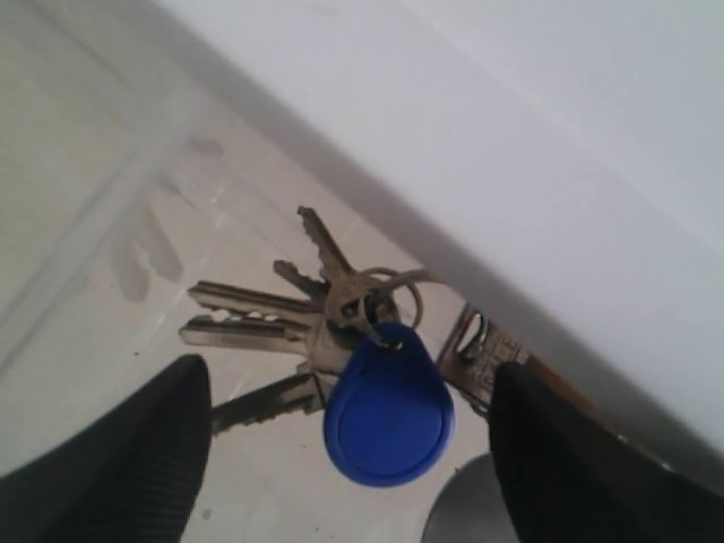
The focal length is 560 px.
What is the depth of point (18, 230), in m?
0.281
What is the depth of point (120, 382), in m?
0.272
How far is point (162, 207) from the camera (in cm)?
29.2
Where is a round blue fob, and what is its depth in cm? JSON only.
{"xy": [388, 413], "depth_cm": 12.7}
